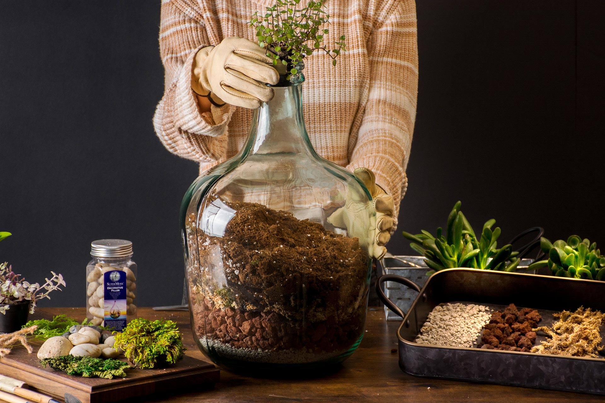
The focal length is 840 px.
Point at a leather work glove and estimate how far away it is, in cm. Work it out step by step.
Position in the image: (365, 215)
Endpoints: (360, 168), (374, 257)
Size in the image = sqrt((374 - 360)**2 + (257 - 168)**2) = 90 px
Real size ~ 14.0 cm
Distance from the camera = focal length * real size / size in the image = 840 * 14.0 / 90 = 130.7 cm
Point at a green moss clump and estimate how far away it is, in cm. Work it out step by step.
Position in the image: (87, 366)
Endpoints: (40, 361), (129, 367)
Size in the image = sqrt((129 - 40)**2 + (367 - 361)**2) = 89 px
Real size ~ 12.4 cm
Distance from the camera = focal length * real size / size in the image = 840 * 12.4 / 89 = 117.0 cm
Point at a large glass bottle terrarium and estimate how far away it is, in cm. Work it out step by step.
Position in the image: (276, 249)
Endpoints: (276, 365), (283, 80)
Size in the image = sqrt((283 - 276)**2 + (365 - 80)**2) = 285 px
Real size ~ 41.2 cm
Distance from the camera = focal length * real size / size in the image = 840 * 41.2 / 285 = 121.4 cm
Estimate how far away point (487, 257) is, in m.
1.556
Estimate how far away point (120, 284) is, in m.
1.408
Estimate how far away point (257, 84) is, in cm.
123.7
